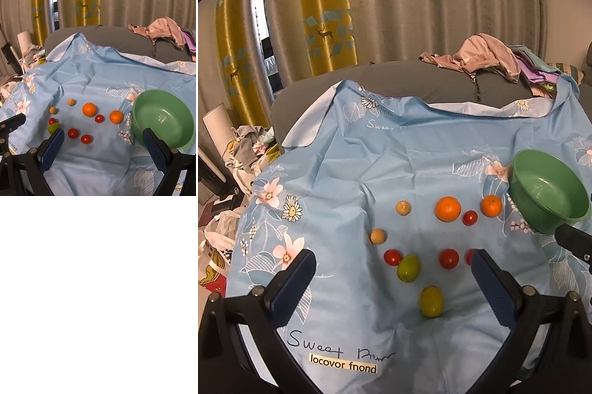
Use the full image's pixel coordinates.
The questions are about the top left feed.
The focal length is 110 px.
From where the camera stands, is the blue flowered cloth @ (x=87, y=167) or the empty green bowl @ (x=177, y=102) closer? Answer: blue flowered cloth
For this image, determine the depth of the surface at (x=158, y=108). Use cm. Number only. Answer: 32.8
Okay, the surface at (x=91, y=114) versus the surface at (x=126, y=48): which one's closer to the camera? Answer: surface at (x=91, y=114)
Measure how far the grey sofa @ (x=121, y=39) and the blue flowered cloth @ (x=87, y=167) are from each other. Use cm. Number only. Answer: 63.3
